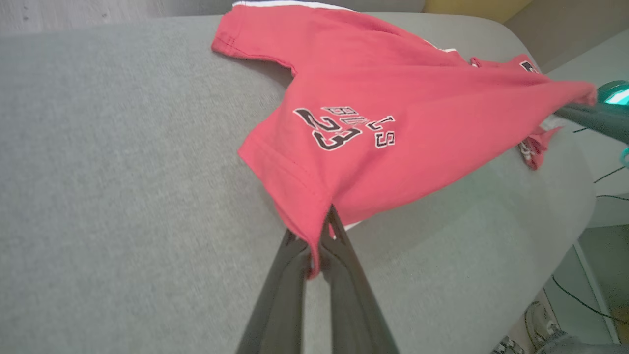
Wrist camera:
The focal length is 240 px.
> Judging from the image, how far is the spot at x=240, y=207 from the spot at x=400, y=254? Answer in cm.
16.2cm
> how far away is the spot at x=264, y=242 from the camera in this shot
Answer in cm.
19.7cm
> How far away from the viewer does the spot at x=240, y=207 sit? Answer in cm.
19.7cm
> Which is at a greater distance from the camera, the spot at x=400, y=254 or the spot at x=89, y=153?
The spot at x=400, y=254
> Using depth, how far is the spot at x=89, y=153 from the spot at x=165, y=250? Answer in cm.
9.4cm
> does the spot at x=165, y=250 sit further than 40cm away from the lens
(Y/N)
N
